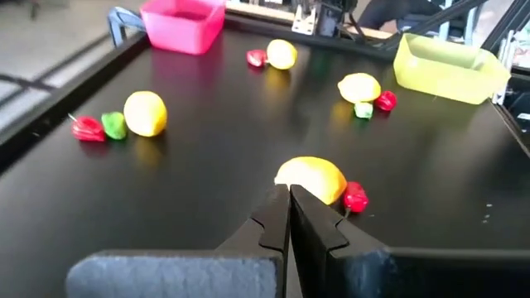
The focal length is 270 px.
### From where this photo was taken, how far away is the yellow lemon located at <359, 87> (mm)? Leave out the unit.
458

### whats the distance gripper tips -> the small red pepper located at <87, 128>
Measure in mm. Leave out the unit.
329

### In the tool frame, what's the up-or-down component of the offset to the yellow lemon located at <359, 87> from the tool axis (mm)?
up: 2

### Would the tool's pointing direction hit within 38mm of the yellow lemon-like fruit located at <310, 172>? Answer yes or no.
No.

### Is the small green plastic pepper located at <113, 119> left or right of the robot hand?
left

### How far past the fingertips, in the pointing direction, is the small green plastic pepper located at <113, 119> (mm)? Leave out the unit.
243

